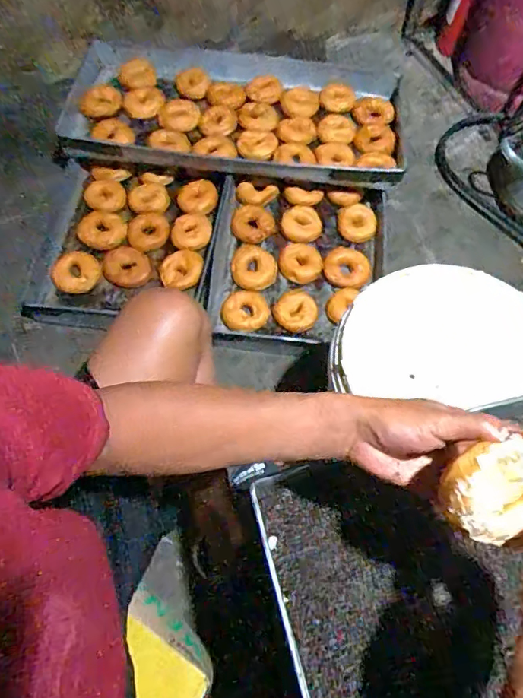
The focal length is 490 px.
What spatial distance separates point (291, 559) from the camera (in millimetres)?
498

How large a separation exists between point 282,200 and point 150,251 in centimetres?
34.5

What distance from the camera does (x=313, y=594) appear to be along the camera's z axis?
0.48 meters

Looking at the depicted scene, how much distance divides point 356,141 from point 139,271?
61.8 cm

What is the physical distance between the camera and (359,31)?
4.731 feet

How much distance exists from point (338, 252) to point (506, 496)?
33.41 inches

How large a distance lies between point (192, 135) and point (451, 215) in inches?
27.46

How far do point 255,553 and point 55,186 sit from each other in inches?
39.31

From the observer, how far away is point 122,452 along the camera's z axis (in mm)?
441

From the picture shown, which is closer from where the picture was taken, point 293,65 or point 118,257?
point 118,257

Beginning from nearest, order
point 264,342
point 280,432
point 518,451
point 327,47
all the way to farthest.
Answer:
point 518,451 < point 280,432 < point 264,342 < point 327,47

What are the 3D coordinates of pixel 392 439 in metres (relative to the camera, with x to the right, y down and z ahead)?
(0.101, 0.070, 0.375)

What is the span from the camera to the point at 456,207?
1233 mm

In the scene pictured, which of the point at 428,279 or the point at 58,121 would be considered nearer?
the point at 428,279

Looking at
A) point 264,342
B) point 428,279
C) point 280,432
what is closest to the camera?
point 280,432

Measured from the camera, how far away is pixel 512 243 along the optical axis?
1.22 m

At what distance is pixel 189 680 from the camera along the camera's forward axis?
0.60 meters

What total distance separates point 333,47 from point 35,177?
96.5 cm

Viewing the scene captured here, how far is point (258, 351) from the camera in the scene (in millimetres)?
1009

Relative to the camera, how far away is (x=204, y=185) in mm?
1197

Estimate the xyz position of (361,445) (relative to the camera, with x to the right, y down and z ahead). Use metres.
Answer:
(0.080, 0.077, 0.392)

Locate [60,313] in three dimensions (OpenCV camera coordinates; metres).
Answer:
(-0.416, -0.073, 1.013)

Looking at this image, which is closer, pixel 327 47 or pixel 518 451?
pixel 518 451
